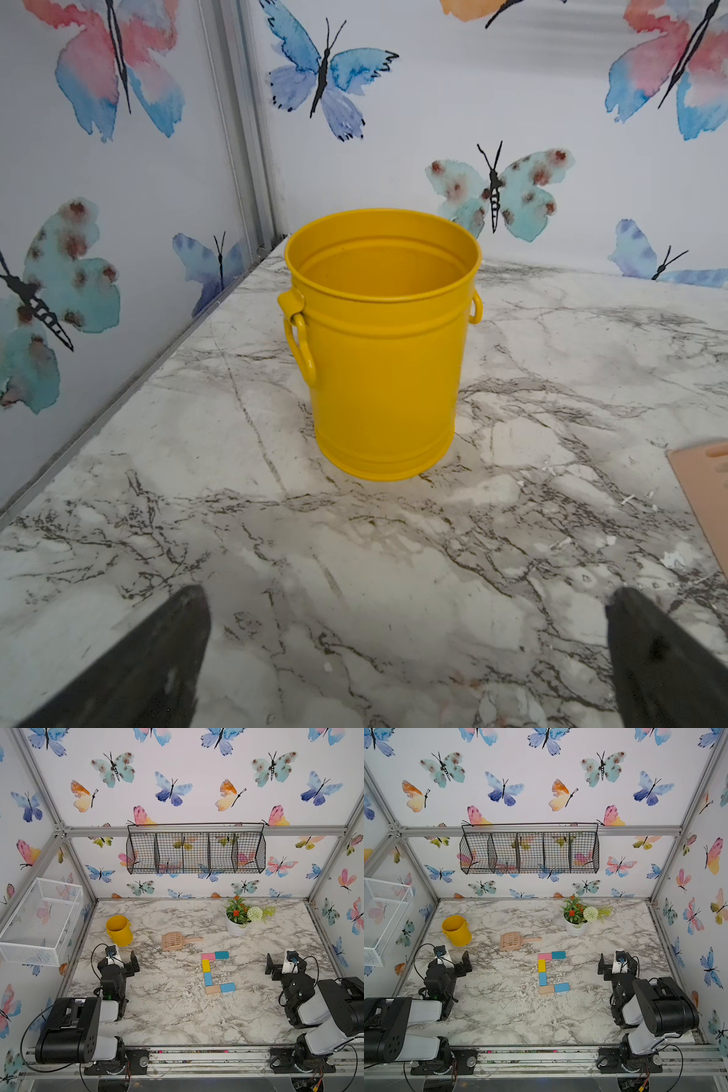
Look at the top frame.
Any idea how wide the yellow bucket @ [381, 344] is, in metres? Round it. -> That'd be about 0.09m.
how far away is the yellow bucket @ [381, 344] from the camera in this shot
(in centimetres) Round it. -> Estimated at 18cm.
